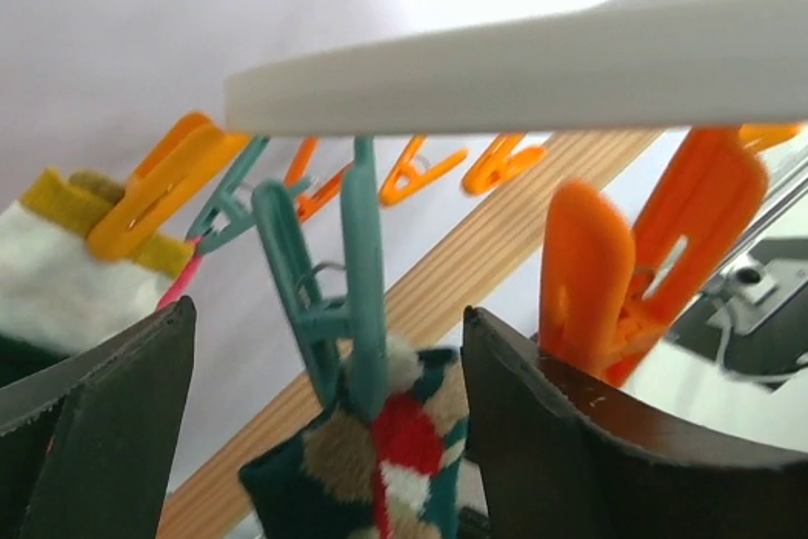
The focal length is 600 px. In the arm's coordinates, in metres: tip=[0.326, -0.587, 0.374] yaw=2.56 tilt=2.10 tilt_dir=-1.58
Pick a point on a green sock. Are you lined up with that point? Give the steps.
Green sock: at (377, 502)
Where the gripper would land, going straight down: (327, 315)
Offset right in the picture ≈ 0.043 m
Offset up in the picture ≈ -0.002 m
Picture right, in the arm's axes = (cos(yaw), sin(yaw)) = (cos(2.56), sin(2.56)) = (-0.836, 0.549)
Picture up, in the arm's axes = (-sin(yaw), cos(yaw)) = (-0.549, -0.836)
Move = offset right · picture right + offset up · picture up = 0.043 · (-0.836, 0.549) + (-0.002) · (-0.549, -0.836) = (-0.035, 0.025) m
Target = tip + move = (0.326, -0.587) + (-0.035, 0.025) = (0.291, -0.562) m
Length of the move = √((-0.035)² + 0.025²) = 0.043 m
Lined up (within 0.02 m)? 0.043 ≥ 0.02, so no
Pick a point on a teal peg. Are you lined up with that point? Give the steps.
Teal peg: at (365, 279)
Where the gripper would land, going straight down: (327, 315)
Offset right in the picture ≈ 0.000 m
Offset up in the picture ≈ -0.006 m (as if seen from straight overhead; perspective puts the point's pixel above the landing spot)
Picture right, in the arm's axes = (cos(yaw), sin(yaw)) = (cos(2.56), sin(2.56)) = (-0.836, 0.549)
Picture up, in the arm's axes = (-sin(yaw), cos(yaw)) = (-0.549, -0.836)
Move = offset right · picture right + offset up · picture up = 0.000 · (-0.836, 0.549) + (-0.006) · (-0.549, -0.836) = (0.003, 0.005) m
Target = tip + move = (0.326, -0.587) + (0.003, 0.005) = (0.329, -0.582) m
Length of the move = √(0.003² + 0.005²) = 0.006 m
Lined up (within 0.02 m)? 0.006 < 0.02, so yes
